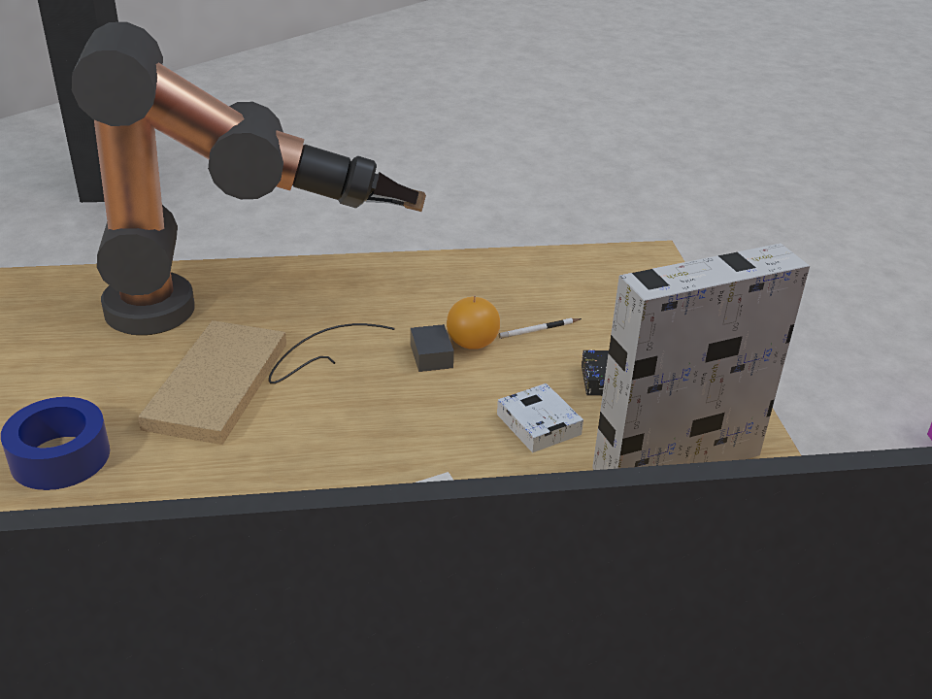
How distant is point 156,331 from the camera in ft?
4.75

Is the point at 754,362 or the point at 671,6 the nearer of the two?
the point at 754,362

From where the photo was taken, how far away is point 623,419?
1.15 m

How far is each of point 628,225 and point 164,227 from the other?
191.9 centimetres

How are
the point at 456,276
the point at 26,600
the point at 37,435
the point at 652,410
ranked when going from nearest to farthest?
the point at 26,600
the point at 652,410
the point at 37,435
the point at 456,276

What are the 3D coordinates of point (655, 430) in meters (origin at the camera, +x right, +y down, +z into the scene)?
(0.218, 0.093, 1.174)

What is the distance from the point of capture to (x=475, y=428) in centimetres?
130.6

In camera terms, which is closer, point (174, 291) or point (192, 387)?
point (192, 387)

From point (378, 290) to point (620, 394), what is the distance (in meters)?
0.54

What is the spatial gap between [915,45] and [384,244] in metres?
2.93

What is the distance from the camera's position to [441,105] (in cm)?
381.6

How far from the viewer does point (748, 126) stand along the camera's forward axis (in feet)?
12.28

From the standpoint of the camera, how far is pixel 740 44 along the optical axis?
448.5 centimetres

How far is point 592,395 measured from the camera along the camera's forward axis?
4.488 feet

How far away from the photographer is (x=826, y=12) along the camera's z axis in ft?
16.08

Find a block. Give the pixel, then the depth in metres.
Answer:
[431,348], 1.396 metres

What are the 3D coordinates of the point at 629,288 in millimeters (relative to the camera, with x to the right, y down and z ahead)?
(172, -64, 1075)

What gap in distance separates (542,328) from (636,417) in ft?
1.19
